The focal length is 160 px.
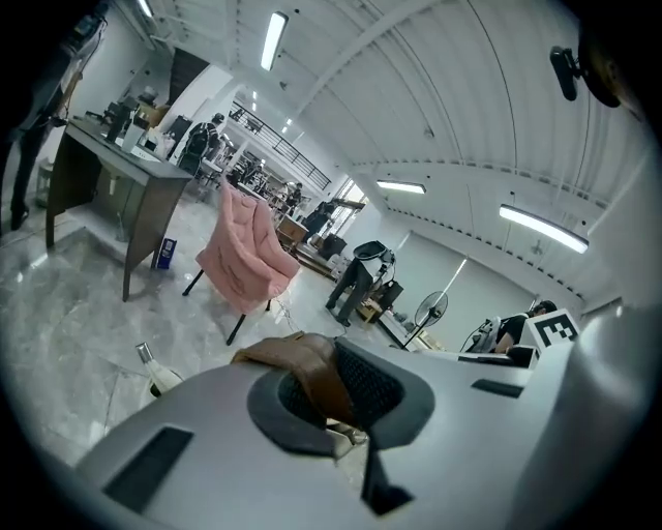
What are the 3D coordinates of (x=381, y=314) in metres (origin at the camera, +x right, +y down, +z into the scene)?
(1.034, 1.035, 3.057)

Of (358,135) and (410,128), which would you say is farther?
(358,135)

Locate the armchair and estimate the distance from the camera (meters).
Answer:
(244, 255), 0.780 meters

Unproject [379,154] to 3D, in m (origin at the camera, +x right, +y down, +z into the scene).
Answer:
(0.938, -2.137, 2.613)

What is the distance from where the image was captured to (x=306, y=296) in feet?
7.801

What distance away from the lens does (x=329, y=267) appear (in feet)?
14.908

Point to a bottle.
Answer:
(155, 369)

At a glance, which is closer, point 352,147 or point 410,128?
point 410,128

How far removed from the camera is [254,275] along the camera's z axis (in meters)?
0.799

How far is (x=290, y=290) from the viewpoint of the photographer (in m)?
2.175

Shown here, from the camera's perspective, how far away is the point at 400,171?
2.553 m

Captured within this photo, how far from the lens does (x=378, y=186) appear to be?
3902 millimetres

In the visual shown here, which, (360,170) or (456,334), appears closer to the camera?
(456,334)

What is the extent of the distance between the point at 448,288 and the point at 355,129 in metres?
3.768

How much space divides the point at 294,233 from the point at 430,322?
3.395 meters

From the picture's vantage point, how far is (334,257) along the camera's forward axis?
4.703 meters

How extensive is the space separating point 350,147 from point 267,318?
3634 mm

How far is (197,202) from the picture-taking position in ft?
8.034

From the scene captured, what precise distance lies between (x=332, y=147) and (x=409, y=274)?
366.9 cm
